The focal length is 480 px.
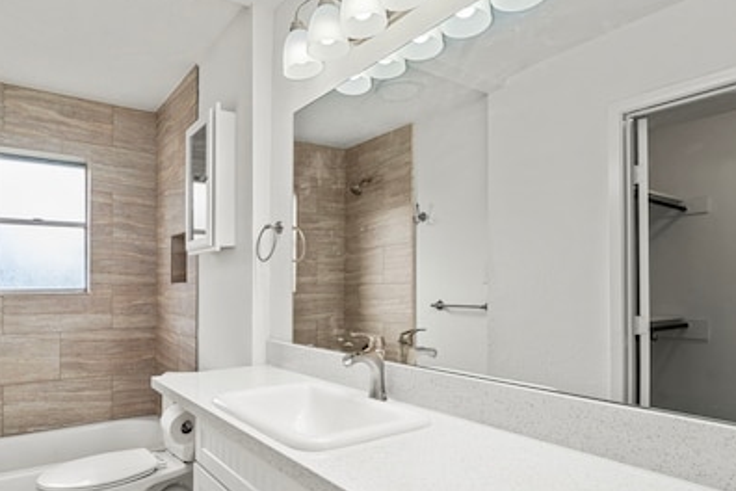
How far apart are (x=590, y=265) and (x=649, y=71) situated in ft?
1.27

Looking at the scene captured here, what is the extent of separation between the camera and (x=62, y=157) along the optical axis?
2.98 m

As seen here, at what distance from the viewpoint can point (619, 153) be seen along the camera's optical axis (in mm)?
1074

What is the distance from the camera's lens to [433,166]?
1.50 m

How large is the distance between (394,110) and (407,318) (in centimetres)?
68

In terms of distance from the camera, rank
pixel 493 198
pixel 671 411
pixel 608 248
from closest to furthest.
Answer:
pixel 671 411 < pixel 608 248 < pixel 493 198

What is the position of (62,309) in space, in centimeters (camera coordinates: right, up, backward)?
(-197, -41, -287)

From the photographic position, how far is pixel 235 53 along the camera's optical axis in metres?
2.36

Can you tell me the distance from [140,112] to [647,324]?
3357mm

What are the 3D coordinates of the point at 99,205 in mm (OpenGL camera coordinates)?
(-1809, 262, -3089)

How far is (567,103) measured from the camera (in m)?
1.18

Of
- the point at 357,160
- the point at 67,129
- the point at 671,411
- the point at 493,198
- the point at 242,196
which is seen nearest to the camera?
the point at 671,411

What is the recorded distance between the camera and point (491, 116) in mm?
1354

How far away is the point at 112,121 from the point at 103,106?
4.2 inches

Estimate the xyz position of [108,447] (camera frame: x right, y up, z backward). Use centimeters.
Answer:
(-165, -128, -277)

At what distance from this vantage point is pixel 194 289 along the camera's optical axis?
2.63 m

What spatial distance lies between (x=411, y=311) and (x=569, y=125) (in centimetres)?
66

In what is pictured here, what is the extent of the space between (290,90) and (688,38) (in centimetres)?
143

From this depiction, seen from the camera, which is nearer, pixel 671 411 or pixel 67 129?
pixel 671 411

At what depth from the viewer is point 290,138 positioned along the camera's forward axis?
2.05 metres

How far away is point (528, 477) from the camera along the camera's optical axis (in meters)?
0.82

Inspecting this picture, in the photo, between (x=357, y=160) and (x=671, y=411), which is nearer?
(x=671, y=411)

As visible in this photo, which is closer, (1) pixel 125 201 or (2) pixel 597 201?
(2) pixel 597 201
